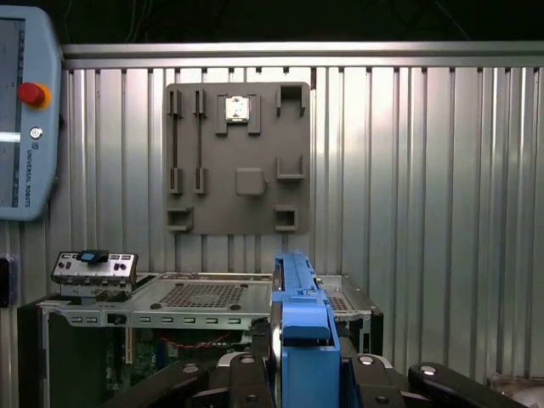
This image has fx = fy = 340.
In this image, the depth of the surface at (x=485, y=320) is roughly 488 millimeters.
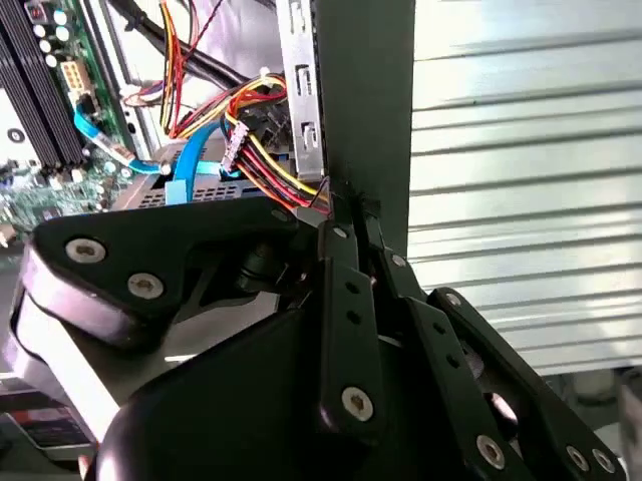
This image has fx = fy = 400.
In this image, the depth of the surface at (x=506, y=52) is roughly 309 millimeters.
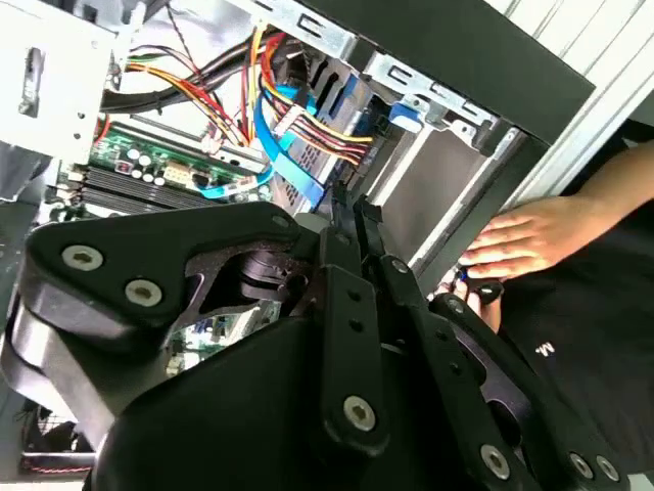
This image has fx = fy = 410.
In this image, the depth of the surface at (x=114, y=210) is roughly 357 millimeters.
